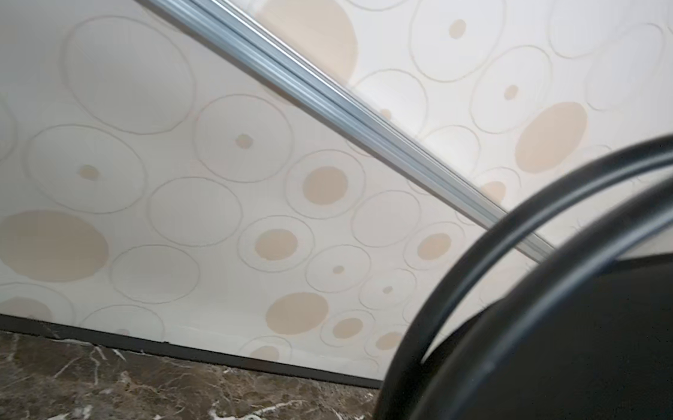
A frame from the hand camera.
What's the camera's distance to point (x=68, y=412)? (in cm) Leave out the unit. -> 46.7
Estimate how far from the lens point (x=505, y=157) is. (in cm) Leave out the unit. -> 54.3
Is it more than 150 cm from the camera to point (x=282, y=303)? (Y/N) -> N.
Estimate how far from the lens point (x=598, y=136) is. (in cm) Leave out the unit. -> 55.2
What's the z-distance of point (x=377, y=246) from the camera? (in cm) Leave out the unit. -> 60.8
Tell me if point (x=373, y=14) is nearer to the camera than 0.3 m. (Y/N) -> N.
